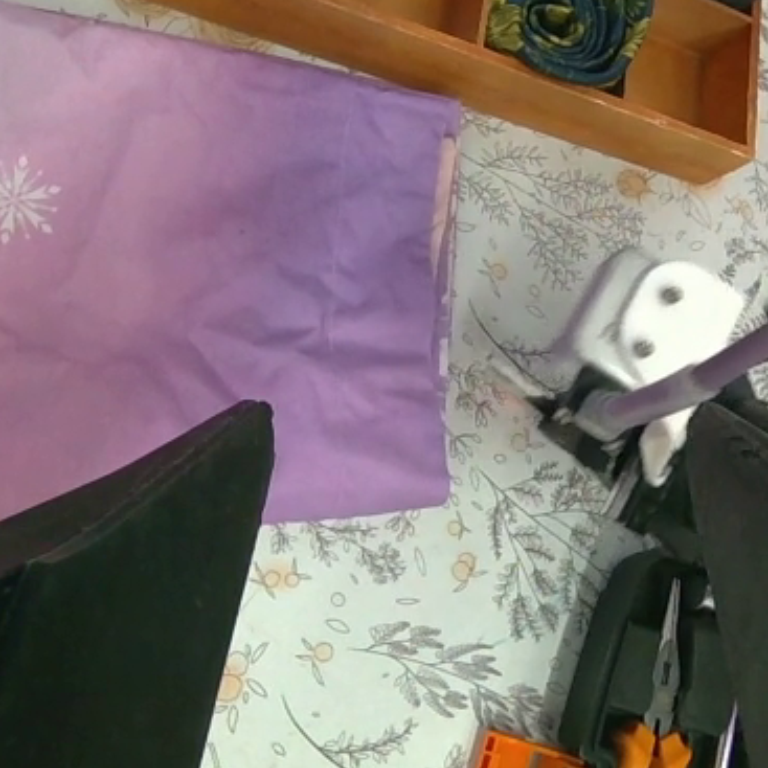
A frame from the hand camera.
In this image, the depth of the orange handle at pixel x=633, y=741 is roughly 384mm.
In this image, the depth of the purple cloth at pixel x=130, y=233 is roughly 336mm.
From the hand's current position, the purple cloth at pixel x=130, y=233 is to the left.
For the fingers to line up with the orange handle at pixel x=633, y=741, the hand should shift 69mm right.
